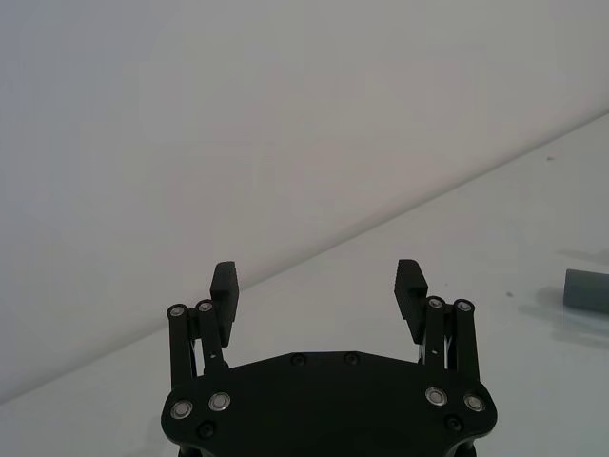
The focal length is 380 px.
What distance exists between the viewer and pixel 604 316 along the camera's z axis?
0.283 metres
